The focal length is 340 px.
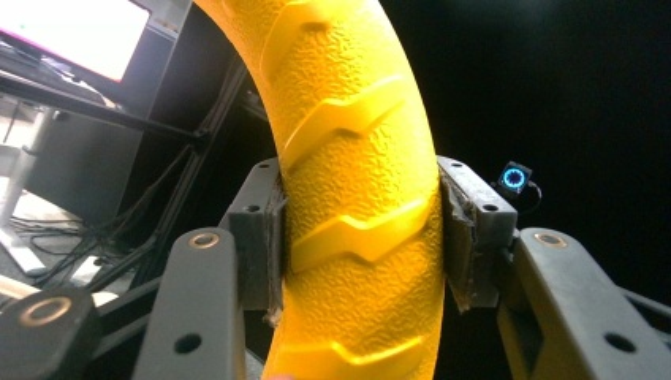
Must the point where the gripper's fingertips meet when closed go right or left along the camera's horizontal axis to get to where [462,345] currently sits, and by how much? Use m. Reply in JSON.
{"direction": "right", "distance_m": 0.371}

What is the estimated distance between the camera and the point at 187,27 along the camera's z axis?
4.489 feet

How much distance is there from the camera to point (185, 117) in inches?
57.43

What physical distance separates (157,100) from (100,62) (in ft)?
1.146

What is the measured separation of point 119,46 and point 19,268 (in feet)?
3.305

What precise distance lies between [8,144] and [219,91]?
916 millimetres

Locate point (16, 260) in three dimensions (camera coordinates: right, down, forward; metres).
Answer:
(-1.290, 0.284, 1.380)

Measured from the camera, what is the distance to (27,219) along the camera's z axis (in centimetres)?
164.7

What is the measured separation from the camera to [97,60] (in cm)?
148.7

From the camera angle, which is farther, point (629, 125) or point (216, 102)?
point (216, 102)

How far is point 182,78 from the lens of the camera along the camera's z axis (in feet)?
4.647

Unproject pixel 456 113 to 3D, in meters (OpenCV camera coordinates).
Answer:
(0.378, -0.241, 1.073)

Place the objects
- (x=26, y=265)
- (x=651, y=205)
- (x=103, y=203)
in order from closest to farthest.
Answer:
(x=651, y=205), (x=26, y=265), (x=103, y=203)

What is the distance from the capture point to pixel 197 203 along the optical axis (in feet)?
4.910

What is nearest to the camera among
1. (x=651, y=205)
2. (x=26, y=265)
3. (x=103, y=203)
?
(x=651, y=205)

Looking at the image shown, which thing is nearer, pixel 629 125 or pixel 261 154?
pixel 629 125

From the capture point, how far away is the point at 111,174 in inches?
63.44

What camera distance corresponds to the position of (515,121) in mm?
1008

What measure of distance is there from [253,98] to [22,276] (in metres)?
1.146

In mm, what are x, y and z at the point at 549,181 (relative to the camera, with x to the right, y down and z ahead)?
(611, -26, 973)

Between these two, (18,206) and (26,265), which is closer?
(26,265)

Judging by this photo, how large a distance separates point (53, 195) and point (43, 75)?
2.300ft

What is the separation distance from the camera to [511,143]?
101.1cm

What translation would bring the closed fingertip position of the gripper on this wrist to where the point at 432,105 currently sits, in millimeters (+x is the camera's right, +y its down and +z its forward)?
(308, -269, 995)

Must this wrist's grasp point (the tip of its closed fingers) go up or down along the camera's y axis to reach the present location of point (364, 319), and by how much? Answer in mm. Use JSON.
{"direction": "down", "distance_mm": 35}

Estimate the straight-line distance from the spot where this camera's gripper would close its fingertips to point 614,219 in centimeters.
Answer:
109.6

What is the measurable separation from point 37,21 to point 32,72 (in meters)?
0.195
